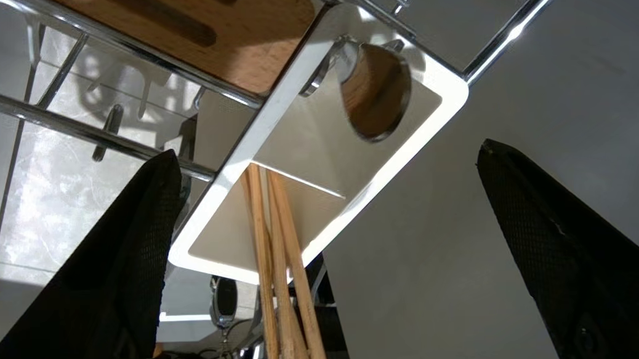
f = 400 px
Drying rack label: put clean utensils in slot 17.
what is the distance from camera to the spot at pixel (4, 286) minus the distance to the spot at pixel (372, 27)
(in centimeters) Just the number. 90.1
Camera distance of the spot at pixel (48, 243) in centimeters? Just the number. 97.6
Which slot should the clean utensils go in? The clean utensils should go in slot 17.
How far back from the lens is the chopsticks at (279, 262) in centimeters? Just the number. 22.9
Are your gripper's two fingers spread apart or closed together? They are spread apart.
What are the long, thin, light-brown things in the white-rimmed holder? Wooden chopsticks
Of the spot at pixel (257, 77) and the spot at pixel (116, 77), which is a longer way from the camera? spot at pixel (116, 77)
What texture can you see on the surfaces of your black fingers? They have a fine, mesh-like texture.
